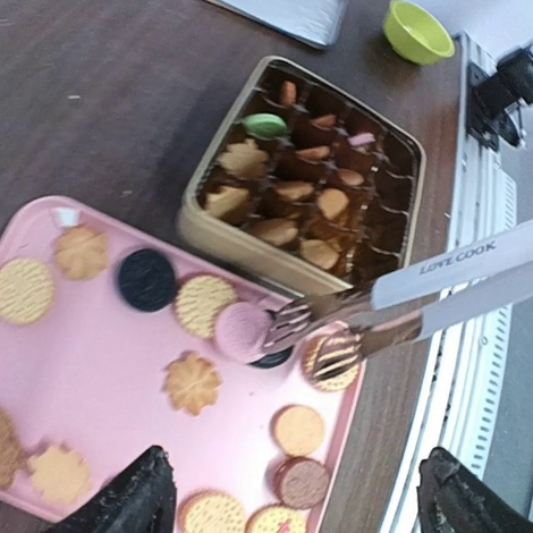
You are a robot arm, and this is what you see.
How big is the sideways gap from the hand to the pink tray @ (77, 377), and which way?
Answer: left by 15.5 cm
What is the forward (approach-axis) distance from the jaw tips to the pink tray?
Answer: 11.8 cm
